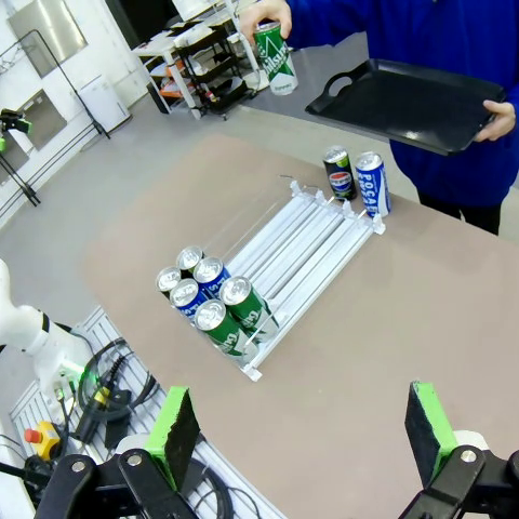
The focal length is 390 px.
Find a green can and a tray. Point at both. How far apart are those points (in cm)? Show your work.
Green can: at (240, 297), depth ≈ 56.8 cm
Tray: at (428, 108), depth ≈ 76.3 cm
Offset in the image plane ≈ 52.2 cm
Depth offset = 76.3 − 56.8 = 19.5 cm
Straight-line distance = √(offset in the image plane² + depth offset²) = √(52.2² + 19.5²) = 55.7 cm
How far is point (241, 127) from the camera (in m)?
2.841
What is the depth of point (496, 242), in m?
0.665
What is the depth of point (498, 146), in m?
0.823
